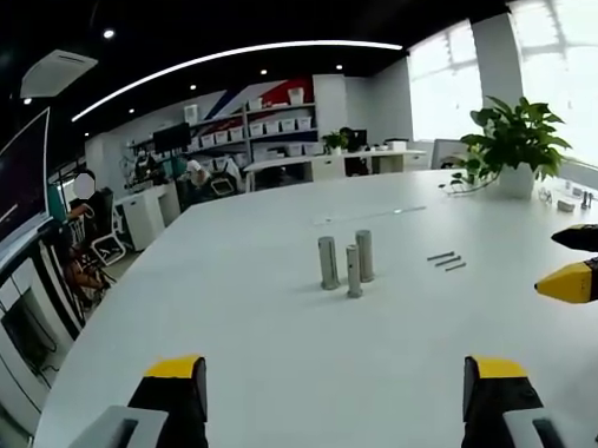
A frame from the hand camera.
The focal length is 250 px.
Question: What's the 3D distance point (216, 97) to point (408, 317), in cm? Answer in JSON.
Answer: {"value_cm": 599.2}

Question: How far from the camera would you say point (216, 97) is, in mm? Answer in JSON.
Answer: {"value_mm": 4983}

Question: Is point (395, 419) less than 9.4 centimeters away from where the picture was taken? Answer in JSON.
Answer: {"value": false}

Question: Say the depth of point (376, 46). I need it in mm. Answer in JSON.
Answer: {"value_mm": 3502}

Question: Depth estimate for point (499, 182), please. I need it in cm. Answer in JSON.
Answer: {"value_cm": 64.1}

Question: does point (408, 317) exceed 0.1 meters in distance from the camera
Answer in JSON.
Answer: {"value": true}

